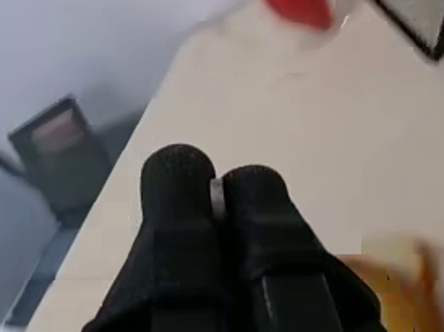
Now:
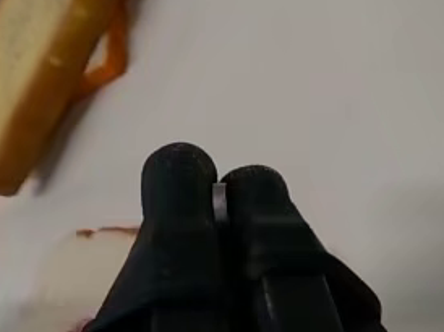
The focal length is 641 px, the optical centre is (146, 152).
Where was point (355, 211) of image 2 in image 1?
out of view
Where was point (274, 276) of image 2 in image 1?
on the gripper
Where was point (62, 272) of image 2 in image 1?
out of view
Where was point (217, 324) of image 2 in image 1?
on the gripper
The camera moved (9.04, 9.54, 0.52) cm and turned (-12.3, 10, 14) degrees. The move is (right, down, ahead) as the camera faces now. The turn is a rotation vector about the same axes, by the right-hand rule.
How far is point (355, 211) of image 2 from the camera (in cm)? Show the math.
Match in image 1: out of view, so can't triangulate
Depth ≈ 16.1 cm
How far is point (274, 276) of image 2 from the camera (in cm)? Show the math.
Match in image 1: it moves with the camera, so can't triangulate
Depth ≈ 7.0 cm
